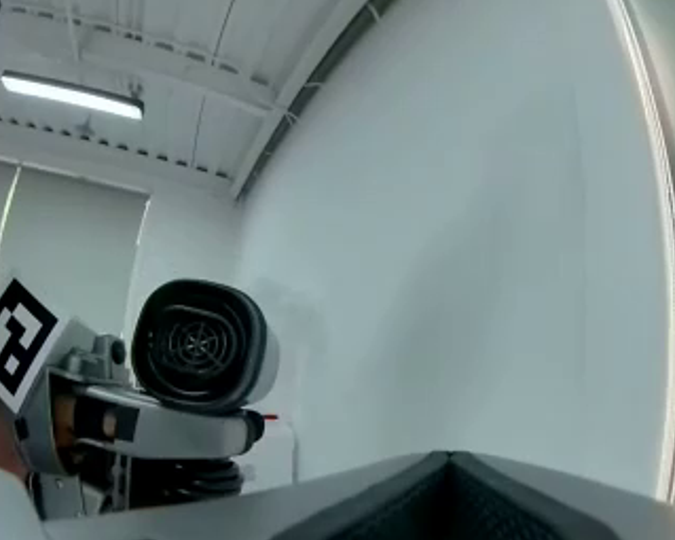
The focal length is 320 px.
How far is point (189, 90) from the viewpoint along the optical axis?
2304 millimetres

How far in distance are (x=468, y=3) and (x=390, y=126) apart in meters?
0.46

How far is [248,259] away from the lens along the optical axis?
8.970 ft

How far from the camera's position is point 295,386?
1.22 metres

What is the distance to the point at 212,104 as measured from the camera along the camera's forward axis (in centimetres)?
266.2

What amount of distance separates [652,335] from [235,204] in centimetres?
430.5

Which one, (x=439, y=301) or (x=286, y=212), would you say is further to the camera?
(x=286, y=212)

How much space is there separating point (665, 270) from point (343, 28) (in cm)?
183.7

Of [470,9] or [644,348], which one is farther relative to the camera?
[470,9]

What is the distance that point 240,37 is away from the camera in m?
1.94

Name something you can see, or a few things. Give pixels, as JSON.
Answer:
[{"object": "hair dryer", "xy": [202, 348]}]

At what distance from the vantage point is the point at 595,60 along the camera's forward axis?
1.206 feet

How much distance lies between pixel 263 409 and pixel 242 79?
2.27 m

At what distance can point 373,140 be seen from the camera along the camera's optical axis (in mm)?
1061

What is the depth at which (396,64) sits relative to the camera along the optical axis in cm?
106.5

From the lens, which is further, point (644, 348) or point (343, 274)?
point (343, 274)

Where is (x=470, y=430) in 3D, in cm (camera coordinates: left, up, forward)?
(-21.1, -27.6, 46.8)

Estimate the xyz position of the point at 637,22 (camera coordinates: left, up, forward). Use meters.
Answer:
(-0.583, 0.570, 0.387)
